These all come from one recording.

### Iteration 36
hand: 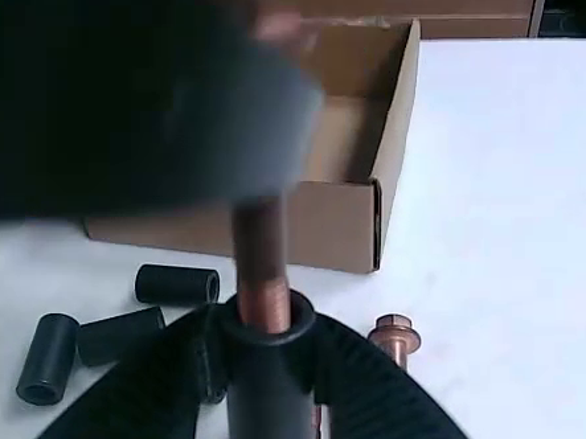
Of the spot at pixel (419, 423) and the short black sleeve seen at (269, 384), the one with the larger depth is the short black sleeve seen at (269, 384).

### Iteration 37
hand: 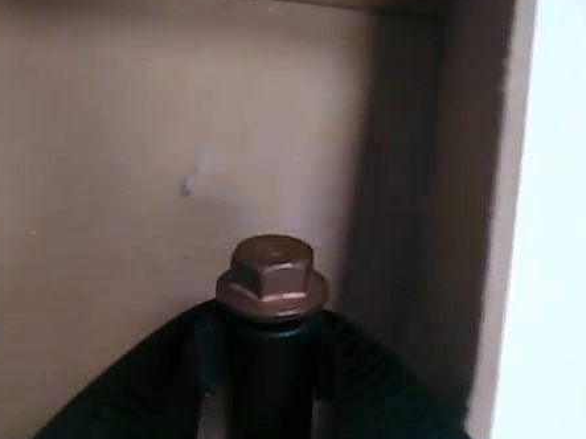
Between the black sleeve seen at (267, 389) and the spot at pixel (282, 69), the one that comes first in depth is the black sleeve seen at (267, 389).
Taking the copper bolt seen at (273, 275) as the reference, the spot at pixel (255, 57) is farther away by 0.053 m.
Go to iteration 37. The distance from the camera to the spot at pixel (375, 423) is 0.095 m.
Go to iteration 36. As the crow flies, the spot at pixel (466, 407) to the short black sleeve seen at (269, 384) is 0.130 m.
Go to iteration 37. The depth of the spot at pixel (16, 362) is 0.154 m.
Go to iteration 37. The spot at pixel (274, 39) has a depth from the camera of 0.170 m.
